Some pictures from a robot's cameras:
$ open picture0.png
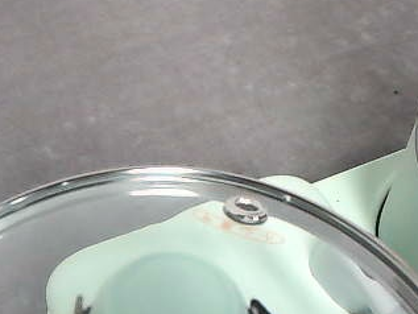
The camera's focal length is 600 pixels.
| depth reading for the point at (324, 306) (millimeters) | 173 |
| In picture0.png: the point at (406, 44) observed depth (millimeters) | 563 |
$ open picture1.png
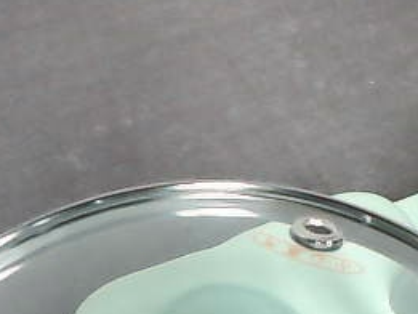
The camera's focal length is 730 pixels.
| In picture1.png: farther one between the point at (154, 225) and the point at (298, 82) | point at (298, 82) |
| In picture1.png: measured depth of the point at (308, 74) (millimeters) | 526 |
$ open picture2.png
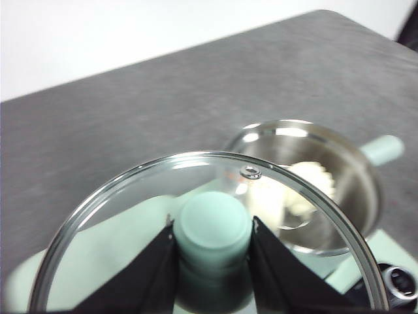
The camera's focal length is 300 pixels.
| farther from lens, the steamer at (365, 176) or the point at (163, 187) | steamer at (365, 176) |
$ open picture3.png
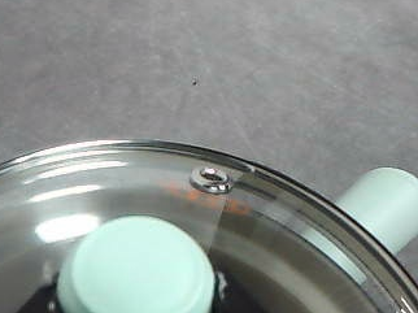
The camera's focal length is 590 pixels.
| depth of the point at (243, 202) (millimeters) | 175 |
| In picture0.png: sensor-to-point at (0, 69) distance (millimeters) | 527 |
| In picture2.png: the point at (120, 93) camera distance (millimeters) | 571 |
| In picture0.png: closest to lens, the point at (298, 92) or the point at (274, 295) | point at (274, 295) |
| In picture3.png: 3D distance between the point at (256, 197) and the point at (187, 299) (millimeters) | 79 |
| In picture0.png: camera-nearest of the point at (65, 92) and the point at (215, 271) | point at (215, 271) |
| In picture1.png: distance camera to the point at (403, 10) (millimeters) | 569 |
